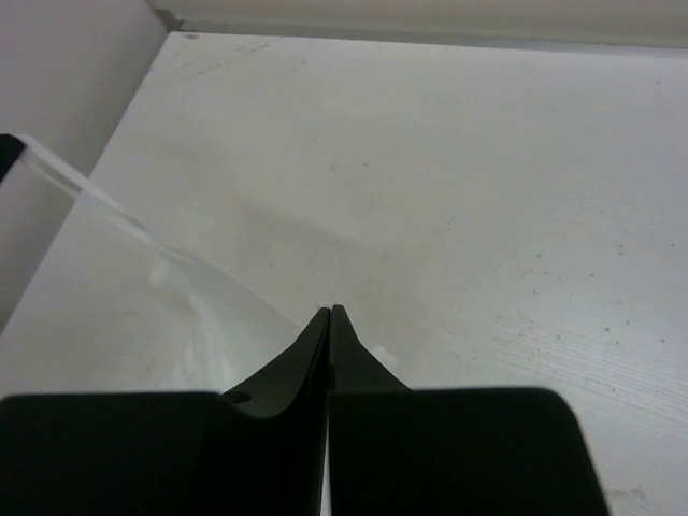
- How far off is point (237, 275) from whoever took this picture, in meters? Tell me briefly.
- Point (237, 275) lies at roughly 0.54 meters from the camera.
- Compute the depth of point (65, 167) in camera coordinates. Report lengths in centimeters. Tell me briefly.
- Relative to the camera, point (65, 167) sits at a depth of 70 centimeters.
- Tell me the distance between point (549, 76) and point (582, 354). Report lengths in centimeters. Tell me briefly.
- In the real scene, point (549, 76) and point (582, 354) are separated by 33 centimeters, point to point.
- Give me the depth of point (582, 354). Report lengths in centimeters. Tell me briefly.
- The distance from the camera to point (582, 354) is 40 centimeters.
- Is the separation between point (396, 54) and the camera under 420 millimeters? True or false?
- False.
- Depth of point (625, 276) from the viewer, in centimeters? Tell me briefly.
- The depth of point (625, 276) is 41 centimeters.
